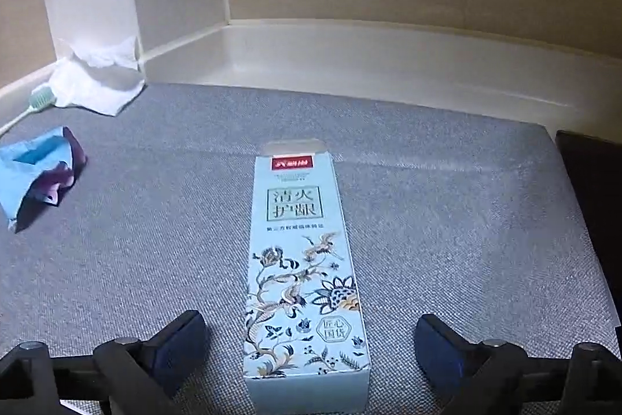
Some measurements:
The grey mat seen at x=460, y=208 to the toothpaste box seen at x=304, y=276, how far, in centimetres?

Looks like 11.5 cm.

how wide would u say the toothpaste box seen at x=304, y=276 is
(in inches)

Around 1.4 in, I'd say.

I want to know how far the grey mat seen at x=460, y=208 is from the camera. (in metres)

Roughly 0.220 m.

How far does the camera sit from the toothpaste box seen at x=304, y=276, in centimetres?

That's 14.0 cm.

